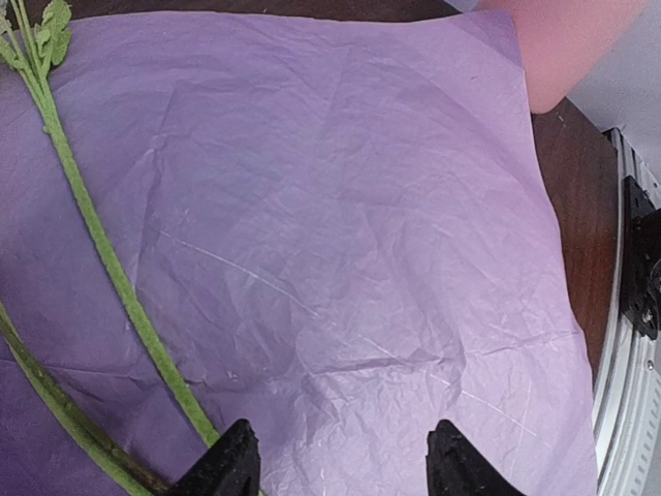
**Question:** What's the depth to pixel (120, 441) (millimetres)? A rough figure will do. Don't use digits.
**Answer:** One hundred sixteen millimetres

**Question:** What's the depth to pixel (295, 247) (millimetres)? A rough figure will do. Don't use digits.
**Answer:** One hundred sixty-eight millimetres

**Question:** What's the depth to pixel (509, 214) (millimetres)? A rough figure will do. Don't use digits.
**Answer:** Two hundred six millimetres

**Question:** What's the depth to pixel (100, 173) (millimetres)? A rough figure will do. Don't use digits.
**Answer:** One hundred fifty-three millimetres

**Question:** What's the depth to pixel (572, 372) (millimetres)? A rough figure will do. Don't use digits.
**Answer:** One hundred eighty millimetres

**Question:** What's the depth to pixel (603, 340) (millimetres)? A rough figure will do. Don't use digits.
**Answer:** Two hundred eighteen millimetres

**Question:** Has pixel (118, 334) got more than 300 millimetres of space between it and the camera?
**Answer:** No

